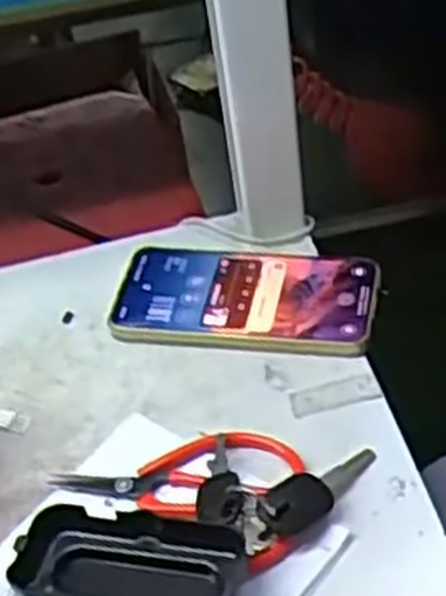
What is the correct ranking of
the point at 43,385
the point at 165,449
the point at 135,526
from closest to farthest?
the point at 135,526 < the point at 165,449 < the point at 43,385

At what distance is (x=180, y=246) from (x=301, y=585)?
0.288 meters

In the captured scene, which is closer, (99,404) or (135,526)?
(135,526)

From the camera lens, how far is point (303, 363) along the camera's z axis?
0.571m

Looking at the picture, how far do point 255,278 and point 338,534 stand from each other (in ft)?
0.651

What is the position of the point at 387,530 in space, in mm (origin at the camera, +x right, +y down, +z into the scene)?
(84, 118, 483)

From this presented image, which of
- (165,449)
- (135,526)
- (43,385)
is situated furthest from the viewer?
(43,385)

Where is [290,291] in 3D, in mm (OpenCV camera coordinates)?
(42, -3, 607)

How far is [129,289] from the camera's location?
628mm

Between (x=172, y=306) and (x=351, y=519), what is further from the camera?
(x=172, y=306)

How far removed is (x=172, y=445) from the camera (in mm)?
540

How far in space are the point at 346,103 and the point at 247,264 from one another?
3.985ft

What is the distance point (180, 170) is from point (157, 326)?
0.547 m

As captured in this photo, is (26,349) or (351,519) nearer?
(351,519)

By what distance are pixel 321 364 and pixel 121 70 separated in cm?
118.8

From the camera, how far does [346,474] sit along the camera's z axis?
19.85 inches

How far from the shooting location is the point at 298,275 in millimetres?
618

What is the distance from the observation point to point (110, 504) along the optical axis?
513 mm

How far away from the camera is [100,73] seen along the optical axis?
1.671m

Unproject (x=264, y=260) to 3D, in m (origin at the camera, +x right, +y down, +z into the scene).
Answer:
(0.027, -0.024, 0.633)

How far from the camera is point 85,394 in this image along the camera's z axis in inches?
22.91

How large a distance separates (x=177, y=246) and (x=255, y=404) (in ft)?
0.532

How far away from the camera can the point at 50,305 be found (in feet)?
2.108
